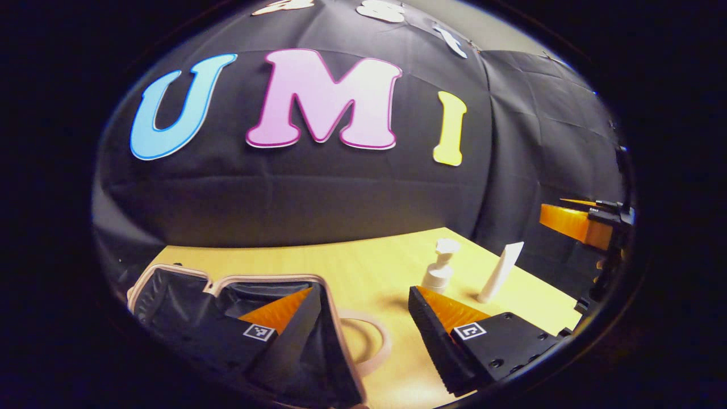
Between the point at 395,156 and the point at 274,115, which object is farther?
the point at 395,156

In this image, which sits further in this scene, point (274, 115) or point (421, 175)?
point (421, 175)

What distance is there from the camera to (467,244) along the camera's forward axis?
586mm

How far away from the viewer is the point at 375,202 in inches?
20.97

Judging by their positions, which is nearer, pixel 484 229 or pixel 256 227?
pixel 256 227

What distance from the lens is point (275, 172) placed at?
381 millimetres

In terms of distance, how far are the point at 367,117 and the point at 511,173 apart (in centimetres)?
74.4

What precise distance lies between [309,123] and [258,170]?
169mm

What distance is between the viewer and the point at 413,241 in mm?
601

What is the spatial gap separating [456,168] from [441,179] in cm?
8.9

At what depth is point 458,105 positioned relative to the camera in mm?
511

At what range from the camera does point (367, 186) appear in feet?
1.636

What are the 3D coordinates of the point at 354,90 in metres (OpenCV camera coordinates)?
(-0.022, -0.328, 0.359)

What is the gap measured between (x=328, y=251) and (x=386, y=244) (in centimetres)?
18.9

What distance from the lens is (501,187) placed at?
684mm

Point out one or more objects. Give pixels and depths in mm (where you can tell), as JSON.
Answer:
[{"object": "pale loop handle", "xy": [375, 340], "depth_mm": 227}, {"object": "tube", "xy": [499, 273], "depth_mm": 269}, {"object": "yellow wooden table", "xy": [363, 266], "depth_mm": 465}, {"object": "suitcase", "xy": [188, 294]}, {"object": "pump bottle", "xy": [441, 266], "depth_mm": 270}]

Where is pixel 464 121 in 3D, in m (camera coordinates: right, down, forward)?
(0.392, -0.381, 0.551)

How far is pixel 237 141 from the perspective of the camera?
0.303m
